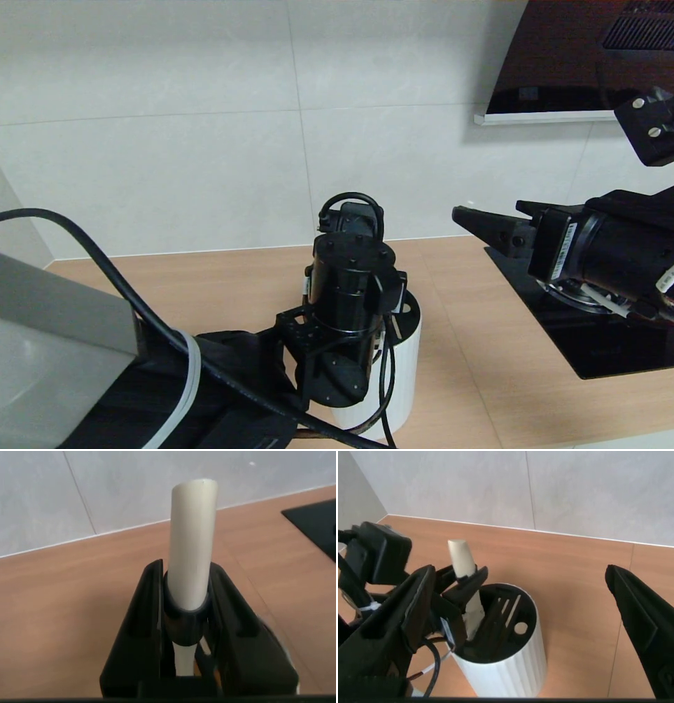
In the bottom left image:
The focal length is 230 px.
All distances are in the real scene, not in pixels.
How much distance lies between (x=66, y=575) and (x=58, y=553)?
0.295ft

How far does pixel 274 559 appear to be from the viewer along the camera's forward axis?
0.489 metres

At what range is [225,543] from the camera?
21.78 inches

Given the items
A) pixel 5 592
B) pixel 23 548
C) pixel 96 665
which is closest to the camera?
pixel 96 665

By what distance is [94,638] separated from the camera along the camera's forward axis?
16.17 inches

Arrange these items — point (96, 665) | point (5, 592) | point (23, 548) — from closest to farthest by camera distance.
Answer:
point (96, 665) < point (5, 592) < point (23, 548)

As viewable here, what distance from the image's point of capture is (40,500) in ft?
1.775

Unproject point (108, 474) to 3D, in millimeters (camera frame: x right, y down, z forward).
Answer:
(-140, -242, 538)

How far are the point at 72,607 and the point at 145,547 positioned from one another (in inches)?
8.73

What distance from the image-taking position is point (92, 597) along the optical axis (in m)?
0.474

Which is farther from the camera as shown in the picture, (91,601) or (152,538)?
(152,538)

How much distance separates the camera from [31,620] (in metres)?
0.441

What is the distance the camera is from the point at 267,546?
1.749 ft

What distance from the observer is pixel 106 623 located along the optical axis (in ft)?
1.410

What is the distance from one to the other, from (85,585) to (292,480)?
658 mm

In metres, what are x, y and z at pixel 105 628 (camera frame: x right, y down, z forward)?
(-0.116, 0.097, 0.423)

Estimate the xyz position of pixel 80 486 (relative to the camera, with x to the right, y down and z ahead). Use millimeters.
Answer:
(-208, -215, 541)

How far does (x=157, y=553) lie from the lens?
55.2 cm

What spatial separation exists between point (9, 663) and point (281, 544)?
0.597 meters

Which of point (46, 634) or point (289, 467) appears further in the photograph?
point (289, 467)

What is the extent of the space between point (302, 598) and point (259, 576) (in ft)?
0.291

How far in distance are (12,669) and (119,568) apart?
27.4 cm

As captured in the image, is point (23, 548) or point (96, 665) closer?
point (96, 665)
